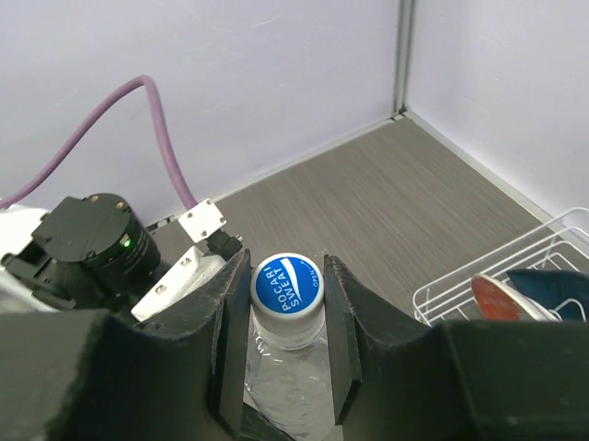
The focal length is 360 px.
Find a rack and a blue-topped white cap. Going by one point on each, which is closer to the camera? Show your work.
Rack: at (557, 245), depth ~ 60.1 cm
Blue-topped white cap: at (287, 280), depth ~ 13.6 cm
Compare the depths: 13.6 < 60.1
Closer to the camera: blue-topped white cap
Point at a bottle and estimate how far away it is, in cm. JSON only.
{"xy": [287, 367], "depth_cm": 16.9}
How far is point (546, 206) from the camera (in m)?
0.656
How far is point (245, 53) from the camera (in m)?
0.686
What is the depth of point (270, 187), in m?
0.809
